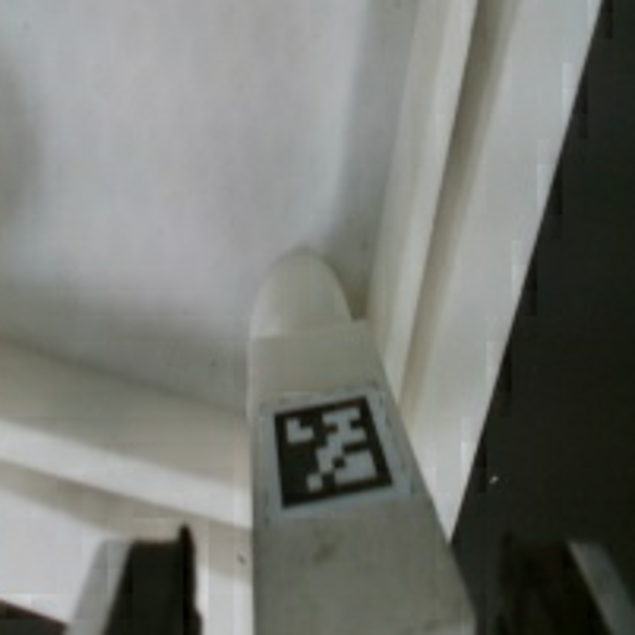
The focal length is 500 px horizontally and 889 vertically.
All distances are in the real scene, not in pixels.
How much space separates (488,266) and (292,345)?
0.055 meters

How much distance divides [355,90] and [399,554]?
9.4cm

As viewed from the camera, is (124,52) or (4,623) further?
(4,623)

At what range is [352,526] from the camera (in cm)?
8.0

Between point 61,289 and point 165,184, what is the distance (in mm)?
36

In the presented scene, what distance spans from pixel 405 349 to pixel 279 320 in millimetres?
35

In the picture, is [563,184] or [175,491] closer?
[175,491]

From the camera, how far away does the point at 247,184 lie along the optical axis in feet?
0.495

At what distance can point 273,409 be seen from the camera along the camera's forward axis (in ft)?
0.336

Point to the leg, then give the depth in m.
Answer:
(336, 437), 0.095 m

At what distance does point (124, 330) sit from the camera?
15.4cm

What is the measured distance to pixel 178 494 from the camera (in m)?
0.136

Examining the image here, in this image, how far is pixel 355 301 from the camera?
16.1 cm

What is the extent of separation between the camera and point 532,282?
0.170 m

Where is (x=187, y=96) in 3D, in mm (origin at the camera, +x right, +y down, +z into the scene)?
(-38, -36, 144)

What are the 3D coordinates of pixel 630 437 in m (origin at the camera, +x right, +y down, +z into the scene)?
(0.117, 0.025, 0.188)

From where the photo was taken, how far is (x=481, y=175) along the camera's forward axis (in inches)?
5.07
